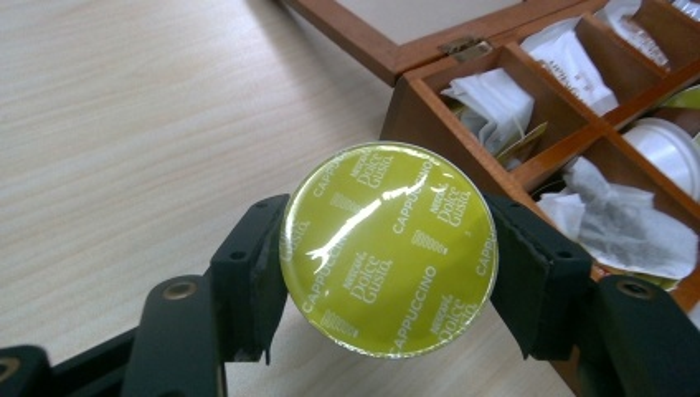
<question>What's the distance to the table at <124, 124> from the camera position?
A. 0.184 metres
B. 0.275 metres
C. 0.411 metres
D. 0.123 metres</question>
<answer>A. 0.184 metres</answer>
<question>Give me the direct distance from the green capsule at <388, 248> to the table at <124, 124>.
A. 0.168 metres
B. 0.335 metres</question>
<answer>A. 0.168 metres</answer>
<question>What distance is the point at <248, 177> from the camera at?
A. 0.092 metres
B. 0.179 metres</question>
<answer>B. 0.179 metres</answer>
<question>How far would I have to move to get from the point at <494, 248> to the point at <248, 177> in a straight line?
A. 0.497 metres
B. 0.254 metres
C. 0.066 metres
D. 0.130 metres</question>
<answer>D. 0.130 metres</answer>
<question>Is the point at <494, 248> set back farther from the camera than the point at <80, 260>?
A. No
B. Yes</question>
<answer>A. No</answer>
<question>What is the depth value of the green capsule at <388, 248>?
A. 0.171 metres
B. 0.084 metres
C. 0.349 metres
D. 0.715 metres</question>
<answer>B. 0.084 metres</answer>
